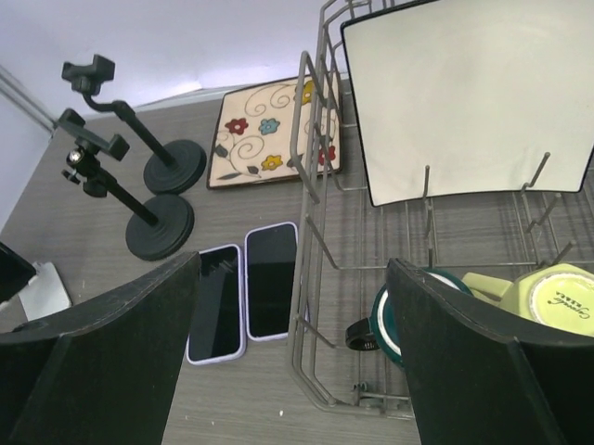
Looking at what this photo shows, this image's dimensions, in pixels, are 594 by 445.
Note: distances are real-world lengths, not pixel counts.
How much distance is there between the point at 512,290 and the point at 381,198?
0.608 feet

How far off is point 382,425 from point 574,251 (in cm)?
27.3

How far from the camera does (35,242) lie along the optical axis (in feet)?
2.051

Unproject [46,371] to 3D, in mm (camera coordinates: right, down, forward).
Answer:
(-43, 25, 61)

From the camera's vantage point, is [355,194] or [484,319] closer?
[484,319]

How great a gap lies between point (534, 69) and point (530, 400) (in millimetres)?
314

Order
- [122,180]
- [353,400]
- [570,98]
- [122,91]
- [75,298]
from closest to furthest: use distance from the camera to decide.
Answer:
[570,98] < [353,400] < [75,298] < [122,180] < [122,91]

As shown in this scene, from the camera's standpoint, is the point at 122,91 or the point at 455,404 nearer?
the point at 455,404

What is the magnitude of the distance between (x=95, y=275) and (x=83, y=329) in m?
0.552

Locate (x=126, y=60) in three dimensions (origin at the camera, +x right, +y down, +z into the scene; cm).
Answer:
(-32.5, -30.6, 68.1)

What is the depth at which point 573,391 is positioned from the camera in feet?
0.172

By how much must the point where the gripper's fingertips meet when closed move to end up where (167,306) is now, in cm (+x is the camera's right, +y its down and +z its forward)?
(-3.9, 0.9, -3.5)

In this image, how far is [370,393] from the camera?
0.347m

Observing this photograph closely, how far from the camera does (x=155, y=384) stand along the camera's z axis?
0.107 m

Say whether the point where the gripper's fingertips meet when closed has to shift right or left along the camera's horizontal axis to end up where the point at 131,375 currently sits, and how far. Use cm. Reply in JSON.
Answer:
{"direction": "left", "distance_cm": 4.0}

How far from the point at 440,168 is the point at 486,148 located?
0.153 ft

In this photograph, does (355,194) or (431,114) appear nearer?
(431,114)

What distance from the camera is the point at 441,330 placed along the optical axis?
9.3cm

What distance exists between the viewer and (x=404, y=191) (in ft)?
1.343

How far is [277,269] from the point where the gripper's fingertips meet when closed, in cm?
31.6

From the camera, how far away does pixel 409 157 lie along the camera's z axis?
37.3 cm

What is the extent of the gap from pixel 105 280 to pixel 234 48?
441 millimetres

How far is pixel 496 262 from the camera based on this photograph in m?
0.368

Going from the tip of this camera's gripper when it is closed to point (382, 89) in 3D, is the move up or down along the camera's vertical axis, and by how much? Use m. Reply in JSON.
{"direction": "up", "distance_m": 0.135}

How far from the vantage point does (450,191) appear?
1.320ft

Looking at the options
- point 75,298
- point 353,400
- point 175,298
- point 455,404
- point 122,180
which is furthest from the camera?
point 122,180

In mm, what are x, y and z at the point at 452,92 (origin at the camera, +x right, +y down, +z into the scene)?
(133, -112, 312)
